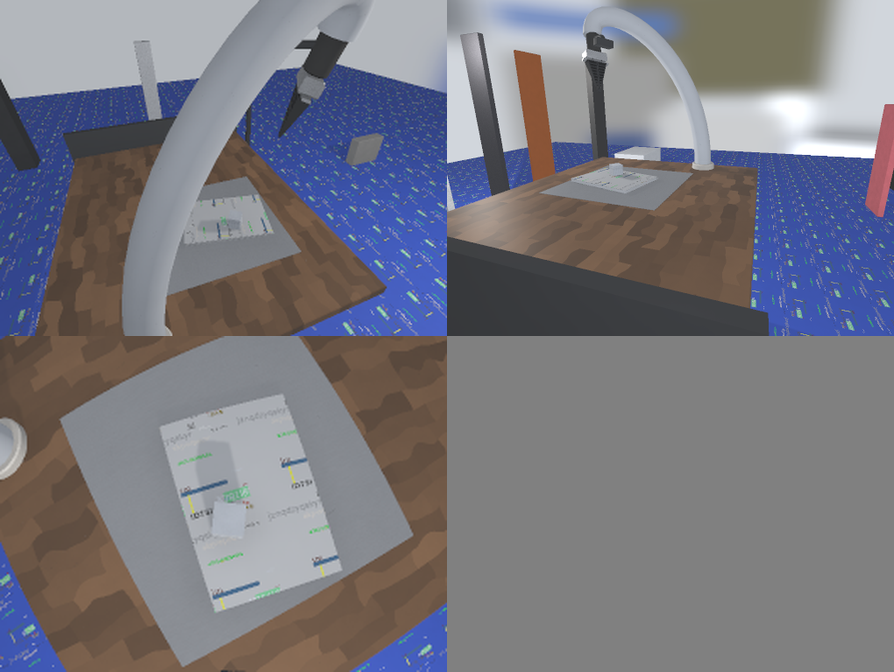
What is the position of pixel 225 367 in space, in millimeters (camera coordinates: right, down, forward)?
(-1, -197, 485)

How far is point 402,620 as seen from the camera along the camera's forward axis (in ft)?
1.407

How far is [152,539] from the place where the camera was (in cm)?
44.5

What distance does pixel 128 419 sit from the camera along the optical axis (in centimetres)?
47.1

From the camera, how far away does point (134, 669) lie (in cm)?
41.8

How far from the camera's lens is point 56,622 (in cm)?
42.7

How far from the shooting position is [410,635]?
3.619ft

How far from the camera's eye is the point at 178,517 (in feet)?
1.474

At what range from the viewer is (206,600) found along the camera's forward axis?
0.432 m

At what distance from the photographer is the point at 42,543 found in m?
0.445

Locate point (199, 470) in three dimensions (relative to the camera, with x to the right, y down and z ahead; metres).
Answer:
(-0.030, -0.043, 0.448)
